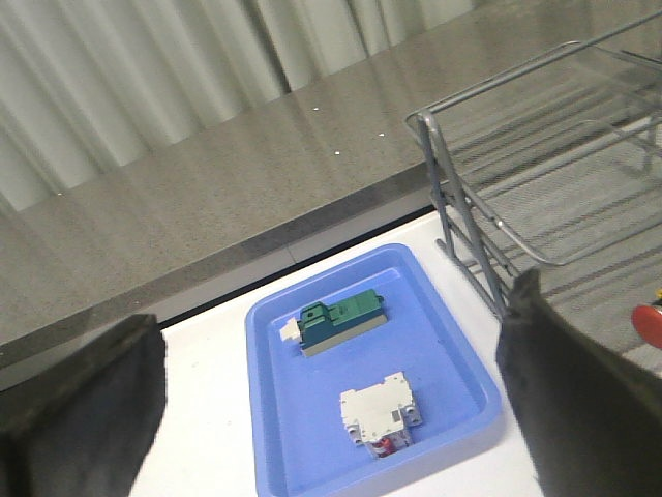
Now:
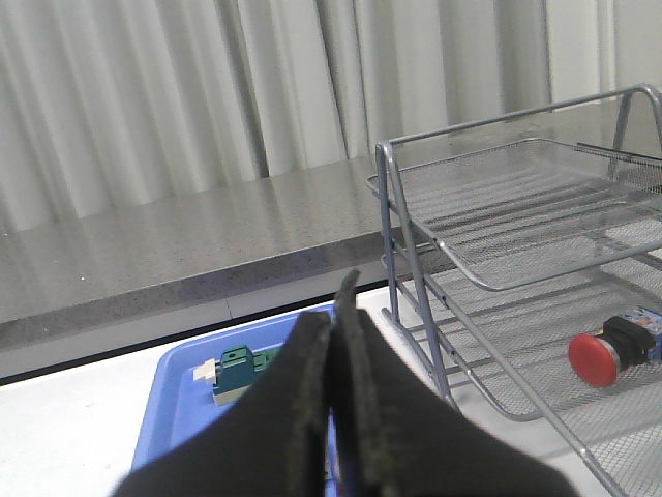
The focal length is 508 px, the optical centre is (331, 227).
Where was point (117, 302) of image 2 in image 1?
[193, 270]
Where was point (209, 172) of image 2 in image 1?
[233, 99]
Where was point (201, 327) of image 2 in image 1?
[270, 275]
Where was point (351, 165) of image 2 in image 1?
[373, 65]
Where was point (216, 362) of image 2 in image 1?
[298, 321]
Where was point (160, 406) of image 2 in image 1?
[260, 366]
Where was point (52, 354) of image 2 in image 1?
hidden
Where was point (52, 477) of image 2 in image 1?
[187, 436]
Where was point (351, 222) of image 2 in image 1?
[391, 152]
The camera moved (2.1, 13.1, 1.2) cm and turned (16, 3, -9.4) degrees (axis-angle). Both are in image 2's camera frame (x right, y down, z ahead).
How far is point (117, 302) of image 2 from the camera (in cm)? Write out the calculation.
Match in image 1: (193, 270)
Lens distortion: small
Without the rotation = (193, 270) rotated by (-16, -3, 9.4) degrees = (137, 394)
Shift in y = 394 - 302 = 92 px
Pixels from centre = 394 - 227 = 167 px
Depth = (focal length * move down - pixels from centre * move ahead) / shift = (508 * 13.1 - 167 * 1.2) / 92 = (6654.8 - 200.4) / 92 = 6454.4 / 92 = 70.2 cm
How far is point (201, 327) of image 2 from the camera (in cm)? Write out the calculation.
Match in image 1: (270, 275)
Lens distortion: small
Without the rotation = (270, 275) rotated by (-16, -3, 9.4) degrees = (218, 412)
Shift in y = 412 - 327 = 85 px
Pixels from centre = 412 - 227 = 185 px
Depth = (focal length * move down - pixels from centre * move ahead) / shift = (508 * 13.1 - 185 * 1.2) / 85 = (6654.8 - 222) / 85 = 6432.8 / 85 = 75.7 cm
